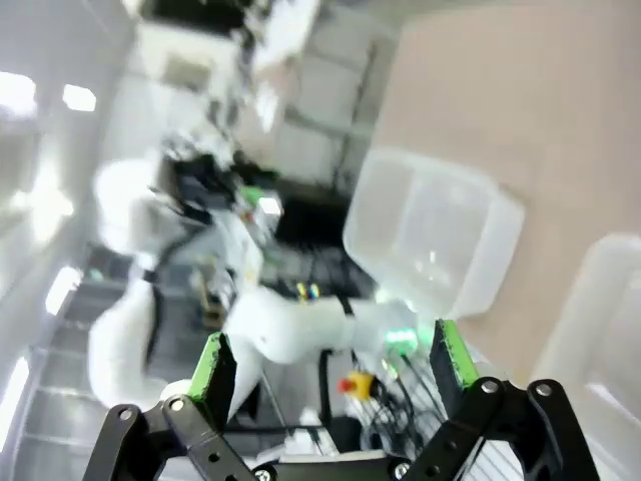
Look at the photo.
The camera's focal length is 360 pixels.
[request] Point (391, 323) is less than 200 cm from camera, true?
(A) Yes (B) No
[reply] (A) Yes
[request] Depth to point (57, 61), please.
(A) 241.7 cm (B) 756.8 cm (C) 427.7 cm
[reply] (A) 241.7 cm
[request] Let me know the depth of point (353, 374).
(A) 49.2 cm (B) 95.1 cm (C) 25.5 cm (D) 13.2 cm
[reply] (B) 95.1 cm
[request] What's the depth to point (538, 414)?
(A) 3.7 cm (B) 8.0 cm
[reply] (B) 8.0 cm
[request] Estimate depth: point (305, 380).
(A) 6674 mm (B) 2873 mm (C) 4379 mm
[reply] (B) 2873 mm
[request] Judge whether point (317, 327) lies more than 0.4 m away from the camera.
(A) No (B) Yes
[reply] (B) Yes
